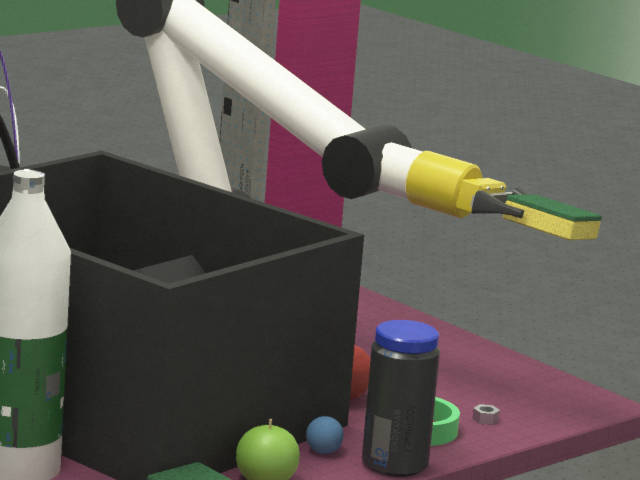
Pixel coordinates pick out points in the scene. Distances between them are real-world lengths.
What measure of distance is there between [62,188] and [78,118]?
405.8cm

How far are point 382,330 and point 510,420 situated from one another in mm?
275

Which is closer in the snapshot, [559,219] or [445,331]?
[559,219]

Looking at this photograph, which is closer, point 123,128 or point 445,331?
point 445,331

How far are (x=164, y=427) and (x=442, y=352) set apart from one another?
578 mm

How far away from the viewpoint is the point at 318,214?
3622 mm

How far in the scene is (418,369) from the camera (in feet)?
7.581

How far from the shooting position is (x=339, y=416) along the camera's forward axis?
8.069 feet

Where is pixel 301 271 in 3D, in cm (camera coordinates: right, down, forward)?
(-1.9, 3.3, 234.2)

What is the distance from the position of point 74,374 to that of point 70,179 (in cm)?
37.2

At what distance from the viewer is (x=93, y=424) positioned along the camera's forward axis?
7.528ft

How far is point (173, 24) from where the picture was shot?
2.744 meters

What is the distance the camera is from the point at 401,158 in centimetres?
258.8

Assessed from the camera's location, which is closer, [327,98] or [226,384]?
[226,384]

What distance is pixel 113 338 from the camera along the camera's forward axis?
2252 millimetres

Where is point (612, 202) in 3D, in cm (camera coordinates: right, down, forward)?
(80.5, -10.3, 620.7)

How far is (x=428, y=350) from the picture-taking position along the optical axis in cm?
231.4
